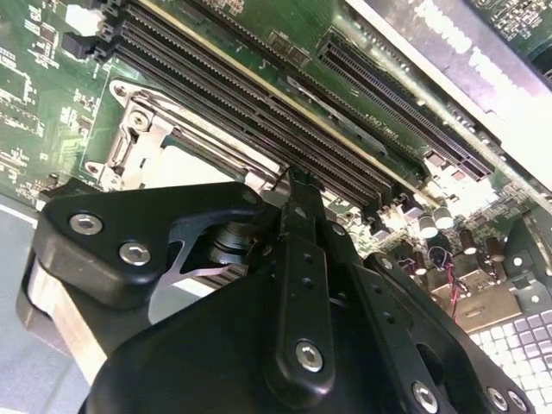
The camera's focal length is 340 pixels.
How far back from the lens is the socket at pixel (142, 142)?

Around 0.159 m

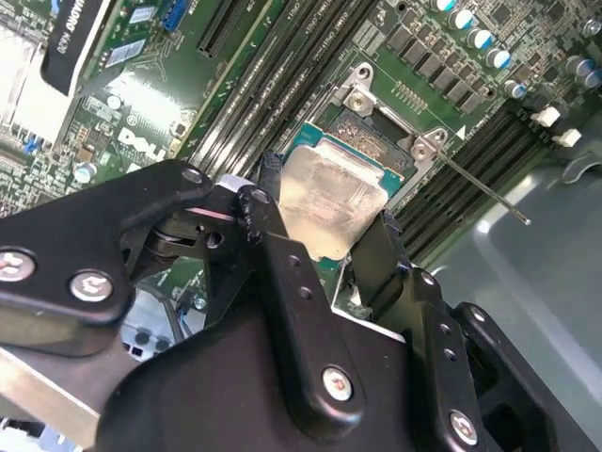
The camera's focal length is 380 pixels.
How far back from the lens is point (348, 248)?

Around 0.155 m

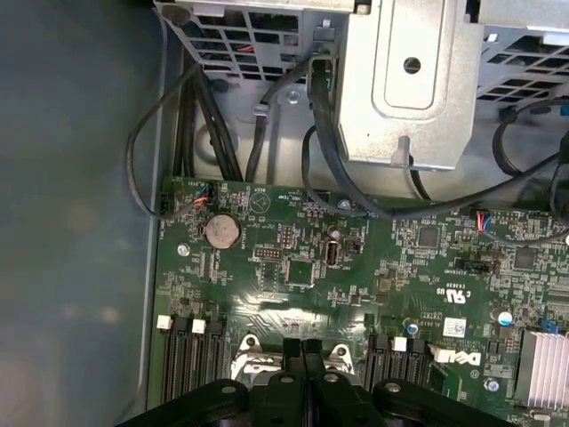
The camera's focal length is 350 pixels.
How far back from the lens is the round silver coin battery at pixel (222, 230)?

Around 0.208 m

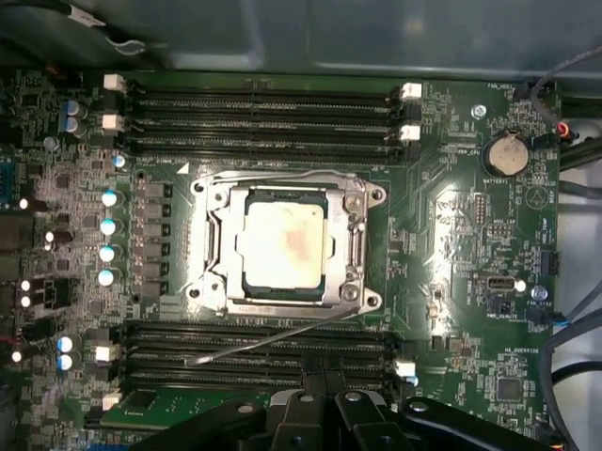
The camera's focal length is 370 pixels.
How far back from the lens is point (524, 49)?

Around 0.166 m

